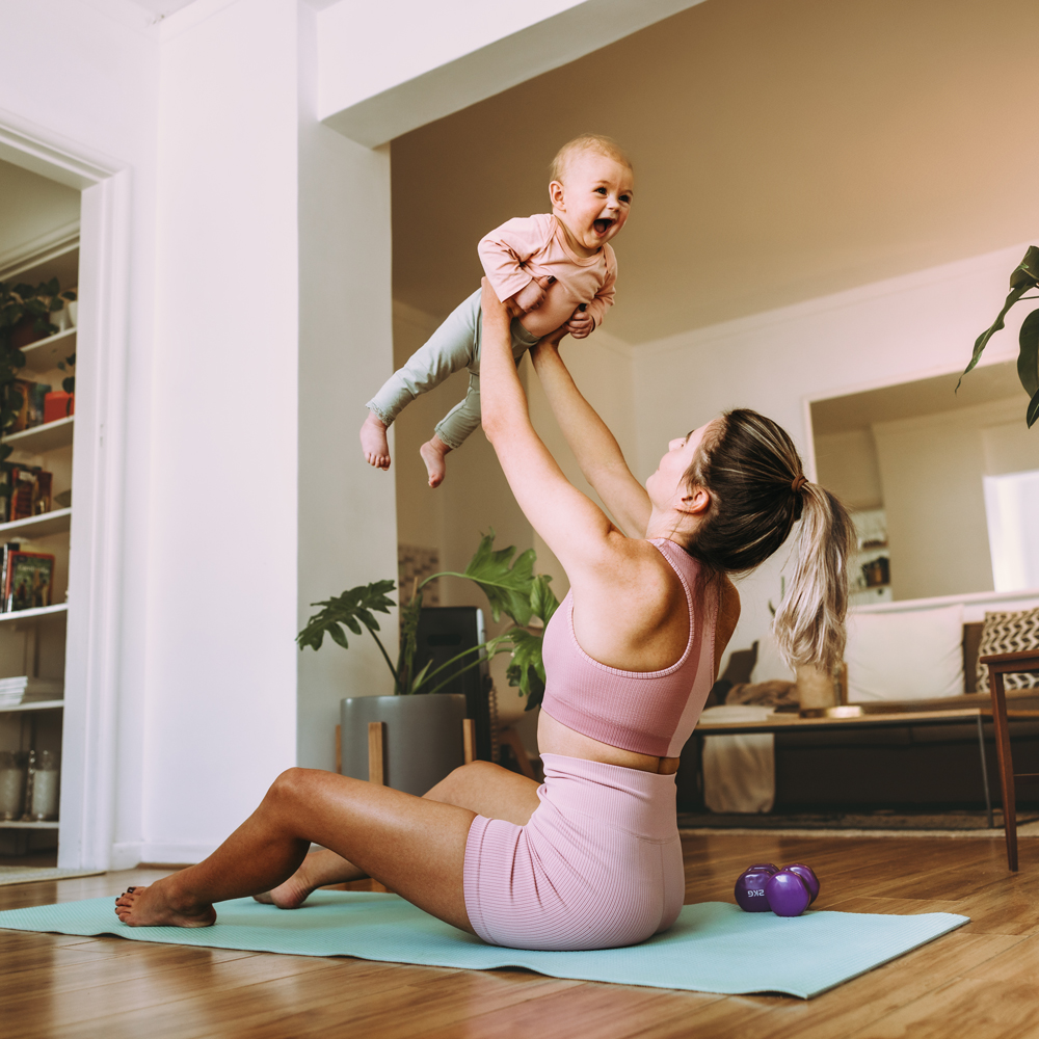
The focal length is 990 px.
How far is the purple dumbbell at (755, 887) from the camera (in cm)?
193.5
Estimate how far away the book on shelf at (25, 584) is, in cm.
416.8
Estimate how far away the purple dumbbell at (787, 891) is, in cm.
185.8
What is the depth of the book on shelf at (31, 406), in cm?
440.6
